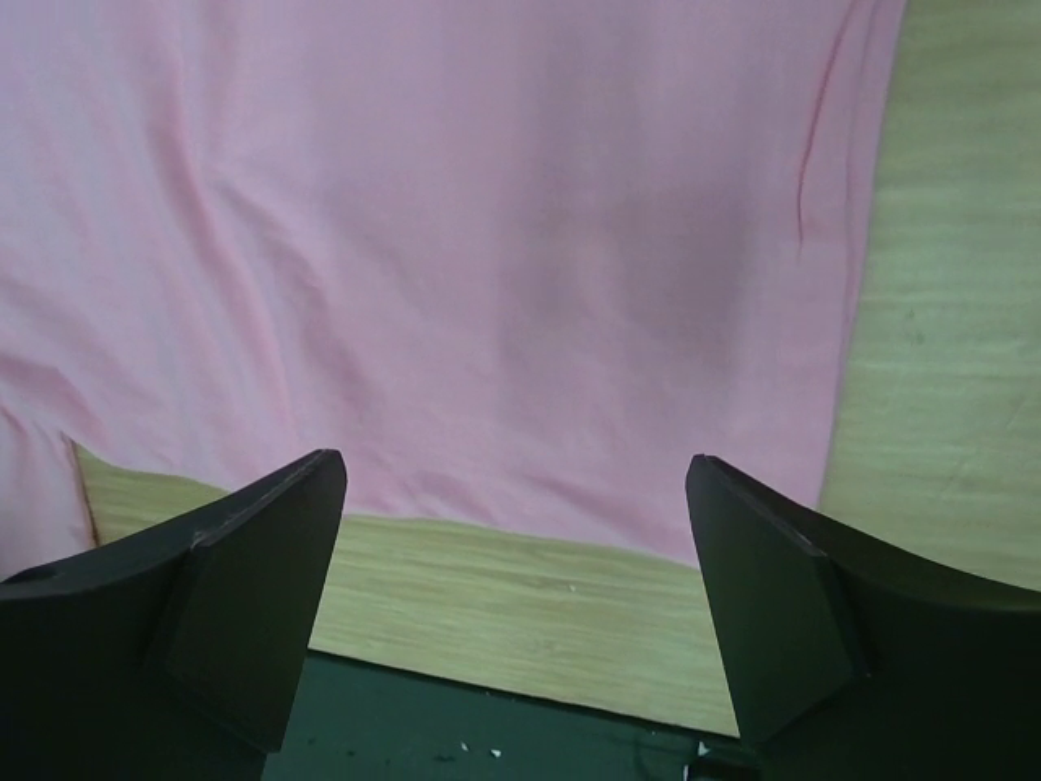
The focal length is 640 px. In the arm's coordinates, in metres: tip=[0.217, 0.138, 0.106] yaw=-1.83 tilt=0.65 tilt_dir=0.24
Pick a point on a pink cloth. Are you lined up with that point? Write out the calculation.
Pink cloth: at (518, 253)
Spot straight below the gripper: (603, 365)
Error right in the picture ~ -0.033 m
Error up in the picture ~ 0.039 m
Picture right, in the arm's axes = (cos(yaw), sin(yaw)) = (cos(-1.83), sin(-1.83)) = (-0.256, -0.967)
Picture up, in the arm's axes = (-sin(yaw), cos(yaw)) = (0.967, -0.256)
Move = error right * picture right + error up * picture up = -0.033 * (-0.256, -0.967) + 0.039 * (0.967, -0.256) = (0.046, 0.022) m
Goal = tip + move = (0.217, 0.138) + (0.046, 0.022) = (0.263, 0.160) m
Distance to move = sqrt(0.046**2 + 0.022**2) = 0.051 m
Lined up (within 0.02 m)? 0.051 >= 0.02, so no
